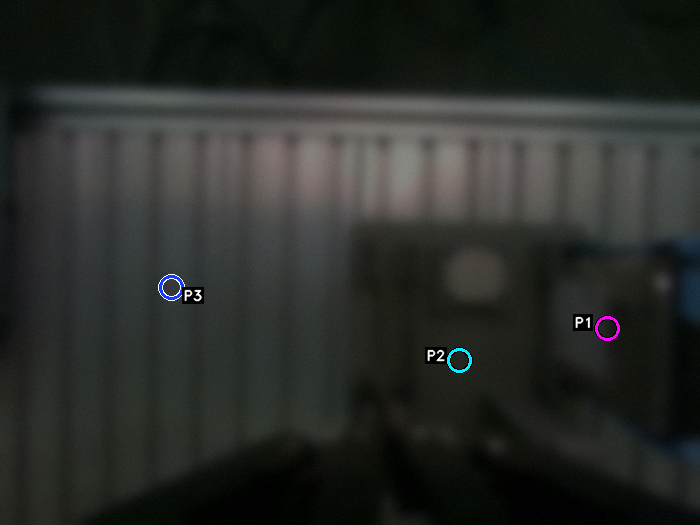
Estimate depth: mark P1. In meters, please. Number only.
0.275
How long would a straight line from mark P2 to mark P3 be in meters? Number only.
0.262
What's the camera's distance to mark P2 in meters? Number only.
0.374
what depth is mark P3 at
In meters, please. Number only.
0.382
